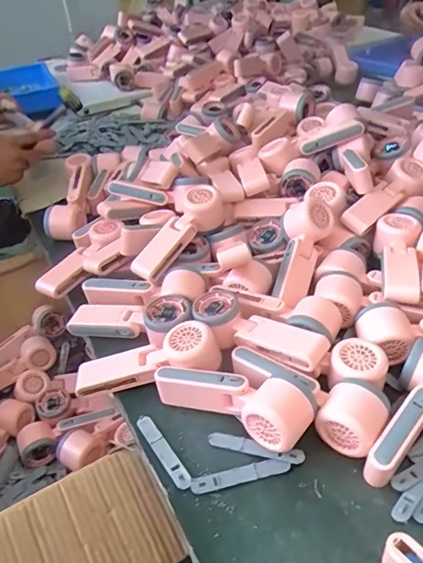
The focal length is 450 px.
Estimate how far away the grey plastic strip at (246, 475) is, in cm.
43.7
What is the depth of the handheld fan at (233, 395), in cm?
47.0
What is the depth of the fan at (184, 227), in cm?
65.5
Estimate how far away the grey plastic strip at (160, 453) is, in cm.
46.0
